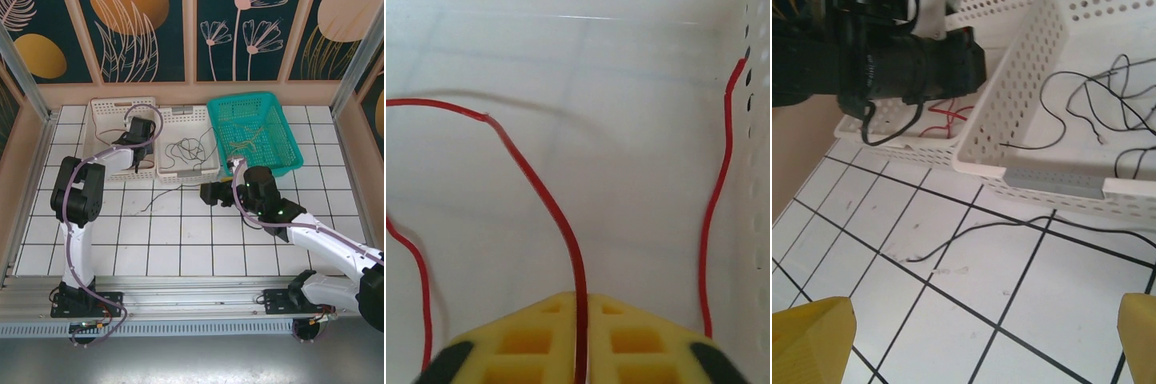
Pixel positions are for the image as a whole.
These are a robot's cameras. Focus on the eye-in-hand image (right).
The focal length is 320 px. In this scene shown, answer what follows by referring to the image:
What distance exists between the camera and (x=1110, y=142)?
0.312 metres

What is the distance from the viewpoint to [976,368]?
269mm

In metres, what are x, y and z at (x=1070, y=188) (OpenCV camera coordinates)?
(0.075, -0.002, 0.221)

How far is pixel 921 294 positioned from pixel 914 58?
0.236 metres

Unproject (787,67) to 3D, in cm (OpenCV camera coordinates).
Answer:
(-11.8, -8.3, 21.6)

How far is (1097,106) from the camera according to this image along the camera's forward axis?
13.54 inches

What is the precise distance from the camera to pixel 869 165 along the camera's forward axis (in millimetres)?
537

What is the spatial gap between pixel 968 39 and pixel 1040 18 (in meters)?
0.120

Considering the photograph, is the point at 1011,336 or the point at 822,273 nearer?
the point at 1011,336

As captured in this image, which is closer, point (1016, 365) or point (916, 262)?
point (1016, 365)

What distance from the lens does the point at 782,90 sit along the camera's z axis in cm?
21.9

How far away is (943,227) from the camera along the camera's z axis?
1.236 feet

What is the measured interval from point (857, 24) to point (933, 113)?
27.4 centimetres

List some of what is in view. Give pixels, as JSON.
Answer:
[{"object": "black cable", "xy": [986, 226]}]

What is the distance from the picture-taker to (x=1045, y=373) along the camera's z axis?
0.786 feet

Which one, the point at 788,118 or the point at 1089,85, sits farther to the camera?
the point at 788,118

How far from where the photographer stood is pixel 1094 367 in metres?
0.225

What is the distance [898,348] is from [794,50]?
0.280 meters
